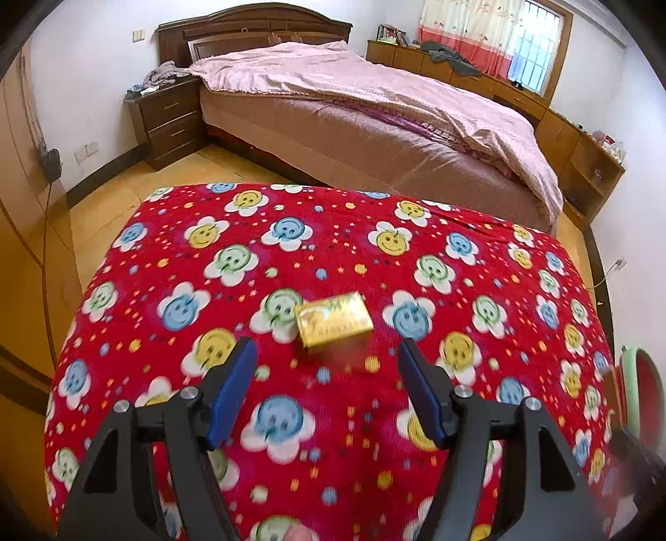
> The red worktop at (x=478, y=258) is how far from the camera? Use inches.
8.5 inches
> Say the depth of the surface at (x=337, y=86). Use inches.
32.3 inches
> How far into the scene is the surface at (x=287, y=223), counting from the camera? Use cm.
21.6 centimeters
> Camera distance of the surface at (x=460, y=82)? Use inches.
78.3 inches
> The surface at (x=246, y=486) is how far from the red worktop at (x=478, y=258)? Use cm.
25.7 centimeters
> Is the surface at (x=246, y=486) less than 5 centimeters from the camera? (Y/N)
N
